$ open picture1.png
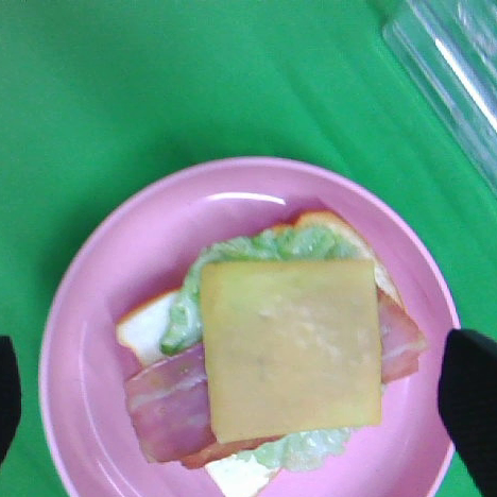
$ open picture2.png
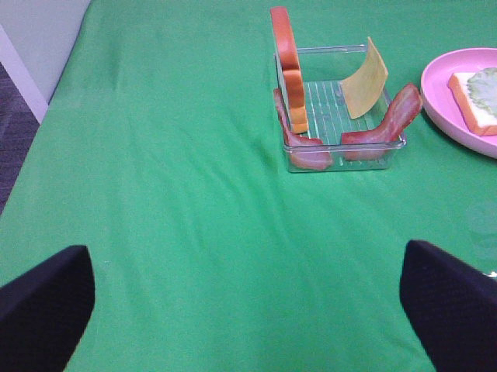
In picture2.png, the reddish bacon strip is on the right.
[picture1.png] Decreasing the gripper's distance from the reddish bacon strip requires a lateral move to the left.
